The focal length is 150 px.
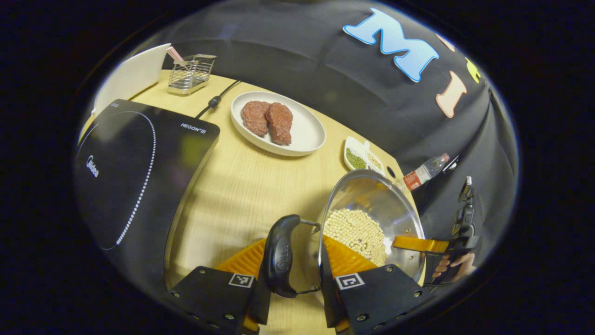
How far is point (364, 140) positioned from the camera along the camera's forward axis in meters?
0.57

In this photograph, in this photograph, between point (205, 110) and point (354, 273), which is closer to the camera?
point (354, 273)

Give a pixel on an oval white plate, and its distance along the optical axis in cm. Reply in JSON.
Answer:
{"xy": [279, 128], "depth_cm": 26.7}

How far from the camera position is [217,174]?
0.586 ft

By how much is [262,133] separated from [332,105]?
1.230 ft

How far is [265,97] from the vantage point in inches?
12.85

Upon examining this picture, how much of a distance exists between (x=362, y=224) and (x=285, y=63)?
0.54 meters

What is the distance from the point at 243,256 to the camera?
9.1cm

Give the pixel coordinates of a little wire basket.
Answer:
(190, 74)

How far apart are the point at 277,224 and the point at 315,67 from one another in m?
0.51

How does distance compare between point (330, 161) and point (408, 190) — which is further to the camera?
point (408, 190)

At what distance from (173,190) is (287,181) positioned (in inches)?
6.56

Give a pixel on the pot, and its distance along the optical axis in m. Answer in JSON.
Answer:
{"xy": [374, 215], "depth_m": 0.258}

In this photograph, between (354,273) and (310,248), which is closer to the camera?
(354,273)

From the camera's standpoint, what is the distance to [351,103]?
484mm

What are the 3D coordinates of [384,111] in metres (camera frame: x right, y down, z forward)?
(0.366, -0.278, 0.496)

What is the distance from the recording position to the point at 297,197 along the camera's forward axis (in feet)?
0.73

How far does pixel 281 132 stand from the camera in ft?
0.87

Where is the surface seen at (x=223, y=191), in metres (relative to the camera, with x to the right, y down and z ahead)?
(-0.092, 0.030, 0.169)

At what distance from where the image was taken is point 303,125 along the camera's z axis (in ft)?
1.16

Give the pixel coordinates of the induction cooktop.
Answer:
(135,177)

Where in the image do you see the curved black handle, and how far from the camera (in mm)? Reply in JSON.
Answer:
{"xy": [280, 255], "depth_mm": 84}
